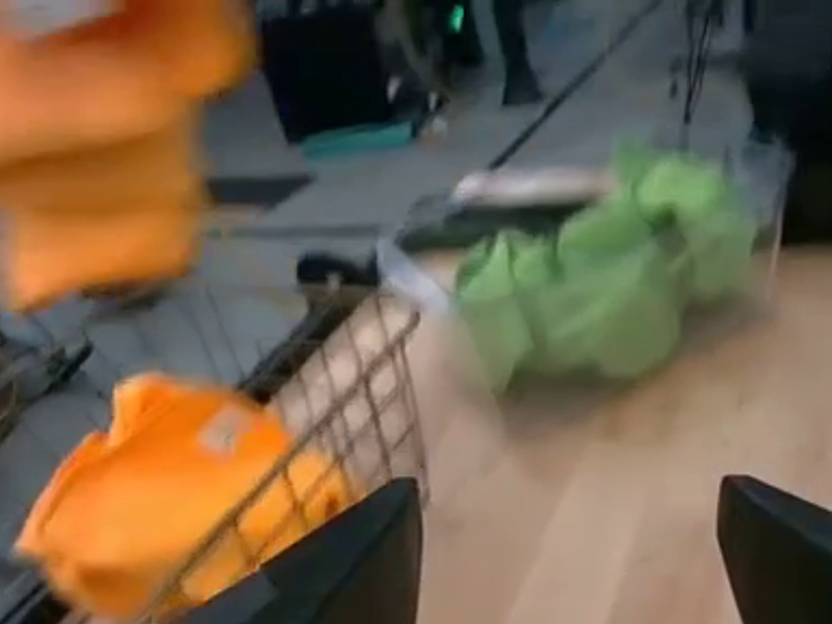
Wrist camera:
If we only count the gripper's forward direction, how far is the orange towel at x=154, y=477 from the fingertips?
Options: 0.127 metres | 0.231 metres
0.231 metres
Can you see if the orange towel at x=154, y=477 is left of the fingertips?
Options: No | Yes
Yes
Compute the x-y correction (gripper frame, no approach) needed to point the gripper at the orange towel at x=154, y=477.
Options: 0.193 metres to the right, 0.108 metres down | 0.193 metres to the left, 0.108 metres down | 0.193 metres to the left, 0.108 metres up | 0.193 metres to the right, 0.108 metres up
0.193 metres to the left, 0.108 metres down
